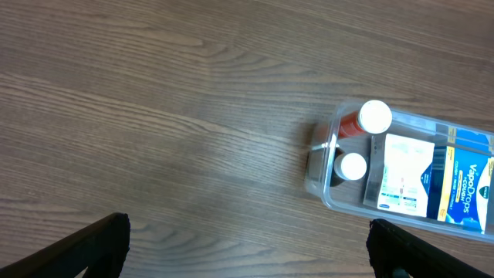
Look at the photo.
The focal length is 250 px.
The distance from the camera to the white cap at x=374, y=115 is 25.4 cm.
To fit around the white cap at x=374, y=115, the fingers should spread 3.4 cm.
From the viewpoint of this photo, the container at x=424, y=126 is 32.7 cm away.
